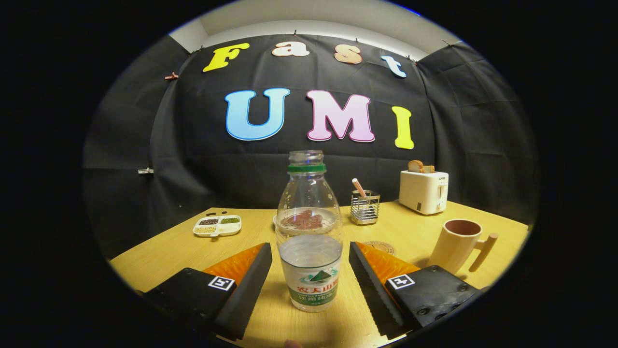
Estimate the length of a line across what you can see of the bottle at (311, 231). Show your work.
Real span ≈ 5.9 cm
Opposite edges: (275, 231), (341, 231)
Span in the image = 341 - 275 = 66 px
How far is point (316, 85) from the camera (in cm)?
64.6
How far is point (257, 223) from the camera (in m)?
0.481
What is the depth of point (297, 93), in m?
0.633
